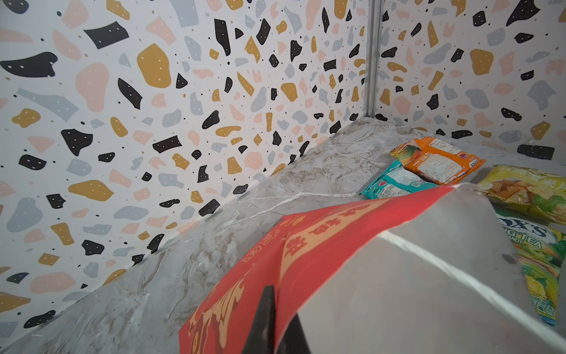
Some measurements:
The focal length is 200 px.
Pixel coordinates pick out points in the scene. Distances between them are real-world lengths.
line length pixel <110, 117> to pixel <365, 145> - 24.0in
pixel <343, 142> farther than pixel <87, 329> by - 10.2in
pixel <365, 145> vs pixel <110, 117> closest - pixel <110, 117>
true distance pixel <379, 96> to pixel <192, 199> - 27.2in
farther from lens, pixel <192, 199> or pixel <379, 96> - pixel <379, 96>
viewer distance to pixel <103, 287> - 17.0in
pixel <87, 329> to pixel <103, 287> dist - 3.2in
